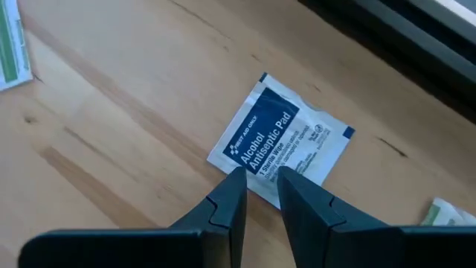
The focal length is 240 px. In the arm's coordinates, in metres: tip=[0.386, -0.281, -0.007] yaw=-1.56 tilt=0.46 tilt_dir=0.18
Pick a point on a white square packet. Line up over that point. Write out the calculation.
White square packet: at (279, 141)
Going straight down, the gripper lands at: (266, 175)
Gap right in the picture ~ 0.006 m
Gap up in the picture ~ 0.015 m
Picture right, in the arm's axes = (cos(yaw), sin(yaw)) = (cos(-1.56), sin(-1.56)) = (0.011, -1.000)
Picture up, in the arm's axes = (-sin(yaw), cos(yaw)) = (1.000, 0.011)
Move = gap right * picture right + gap up * picture up = 0.006 * (0.011, -1.000) + 0.015 * (1.000, 0.011) = (0.015, -0.006) m
Target = tip + move = (0.386, -0.281) + (0.015, -0.006) = (0.401, -0.287) m
Length of the move = sqrt(0.015**2 + (-0.006)**2) = 0.016 m
Lined up before moving (within 0.02 m)? 0.016 < 0.02, so yes
